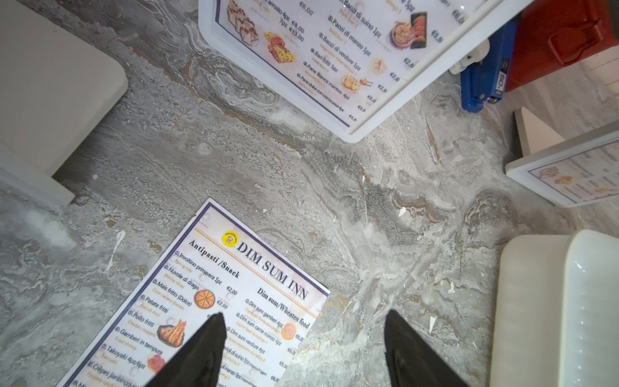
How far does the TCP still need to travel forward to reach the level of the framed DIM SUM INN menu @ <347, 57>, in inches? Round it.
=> Approximately 5 in.
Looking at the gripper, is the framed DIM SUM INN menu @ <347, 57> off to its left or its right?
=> Right.
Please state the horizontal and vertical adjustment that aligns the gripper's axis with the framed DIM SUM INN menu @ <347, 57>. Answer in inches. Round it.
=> Right: 1 in, up: 4 in.
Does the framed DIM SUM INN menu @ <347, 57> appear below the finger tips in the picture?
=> No.
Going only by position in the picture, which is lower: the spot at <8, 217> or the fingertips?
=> The fingertips.
